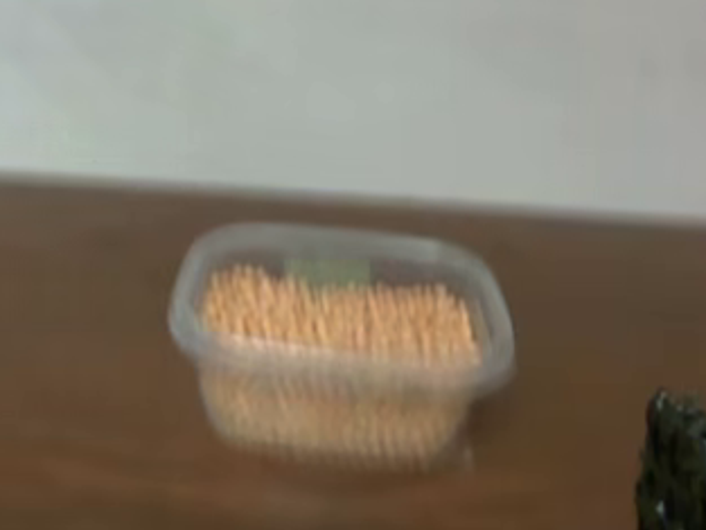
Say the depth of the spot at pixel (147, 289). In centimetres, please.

47.1 centimetres.

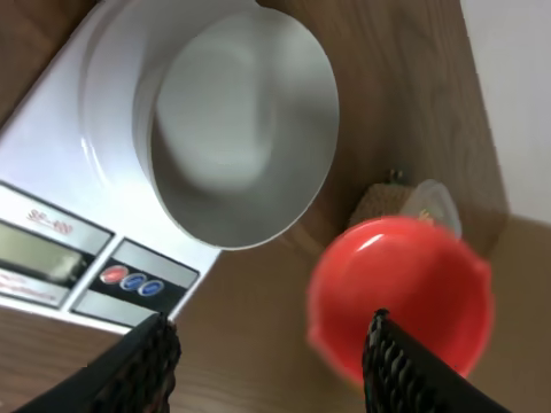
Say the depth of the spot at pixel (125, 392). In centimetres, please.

6.5 centimetres.

